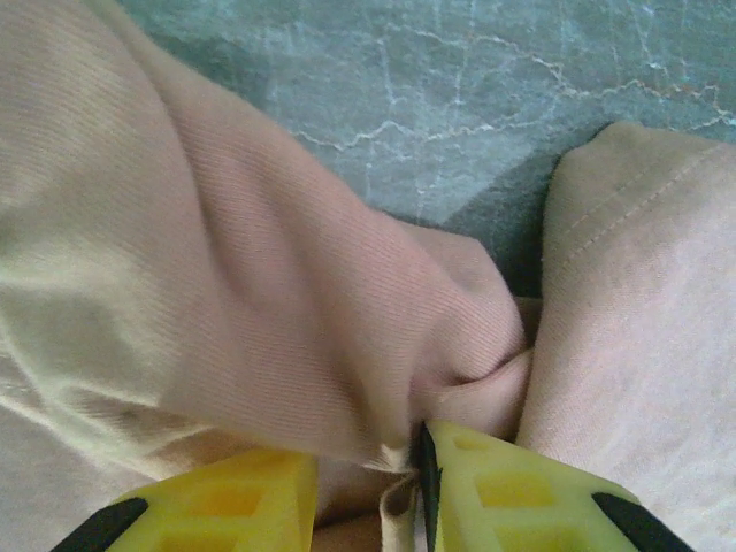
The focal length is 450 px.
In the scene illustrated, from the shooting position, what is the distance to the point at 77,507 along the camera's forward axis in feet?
0.318

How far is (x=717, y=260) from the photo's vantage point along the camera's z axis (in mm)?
106

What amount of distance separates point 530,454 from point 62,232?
81 mm

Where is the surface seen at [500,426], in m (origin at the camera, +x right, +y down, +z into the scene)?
(0.033, 0.035, 0.106)

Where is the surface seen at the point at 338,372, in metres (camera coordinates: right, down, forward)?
(-0.005, 0.018, 0.088)

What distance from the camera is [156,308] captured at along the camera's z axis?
0.071m

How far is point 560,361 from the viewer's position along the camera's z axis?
0.101 metres

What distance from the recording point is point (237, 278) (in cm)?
8.2

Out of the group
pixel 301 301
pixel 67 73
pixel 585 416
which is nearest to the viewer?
pixel 67 73

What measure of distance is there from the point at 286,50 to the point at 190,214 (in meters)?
0.037

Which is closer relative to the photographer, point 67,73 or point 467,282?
point 67,73

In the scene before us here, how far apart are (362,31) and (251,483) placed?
8.4cm

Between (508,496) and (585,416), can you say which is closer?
(508,496)

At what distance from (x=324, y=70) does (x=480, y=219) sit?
51 mm

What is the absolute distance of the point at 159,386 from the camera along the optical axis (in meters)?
0.074

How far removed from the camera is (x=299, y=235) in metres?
0.082

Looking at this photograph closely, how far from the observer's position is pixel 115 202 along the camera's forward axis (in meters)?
0.068

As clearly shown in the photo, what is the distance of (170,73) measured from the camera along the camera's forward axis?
0.073 m

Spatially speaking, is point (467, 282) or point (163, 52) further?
point (467, 282)

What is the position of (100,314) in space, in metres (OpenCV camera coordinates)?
(-0.042, 0.006, 0.071)

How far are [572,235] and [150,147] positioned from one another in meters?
0.091

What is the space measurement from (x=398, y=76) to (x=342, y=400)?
0.067m

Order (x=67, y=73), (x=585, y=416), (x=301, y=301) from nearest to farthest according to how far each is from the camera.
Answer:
(x=67, y=73) → (x=301, y=301) → (x=585, y=416)
